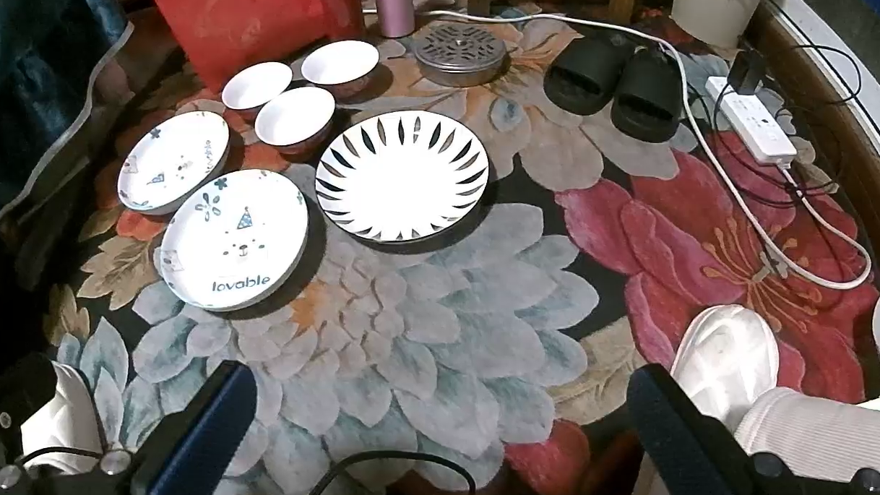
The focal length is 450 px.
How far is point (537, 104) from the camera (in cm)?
59.0
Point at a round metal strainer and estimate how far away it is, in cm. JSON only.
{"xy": [456, 53], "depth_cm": 60.8}
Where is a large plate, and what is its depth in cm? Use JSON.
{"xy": [183, 151], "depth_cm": 57.2}
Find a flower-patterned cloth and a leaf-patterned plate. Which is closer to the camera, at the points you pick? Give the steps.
Flower-patterned cloth: at (492, 350), depth: about 40.7 cm
Leaf-patterned plate: at (404, 173), depth: about 52.9 cm
Depths: 40.7 < 52.9
Closer: flower-patterned cloth
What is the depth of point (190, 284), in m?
0.444
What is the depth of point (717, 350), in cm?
32.0
